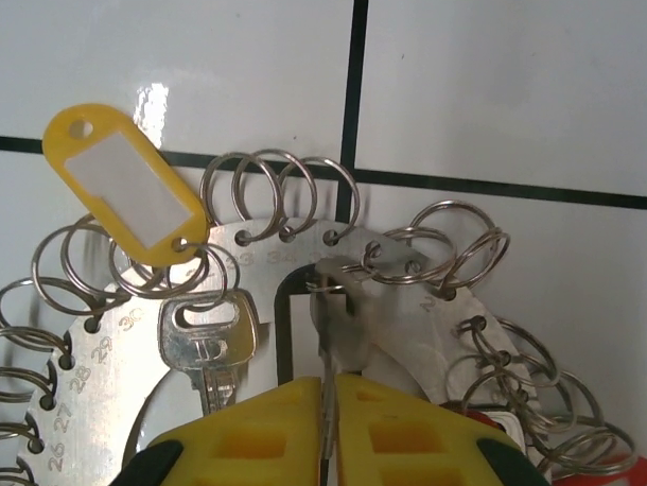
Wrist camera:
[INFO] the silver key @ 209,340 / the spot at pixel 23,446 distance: 57 mm.
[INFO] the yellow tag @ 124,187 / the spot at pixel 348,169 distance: 58 mm.
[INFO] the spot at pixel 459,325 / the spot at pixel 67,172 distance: 109 mm.
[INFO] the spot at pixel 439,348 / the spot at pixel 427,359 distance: 4 mm.
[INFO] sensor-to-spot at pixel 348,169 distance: 113 mm.
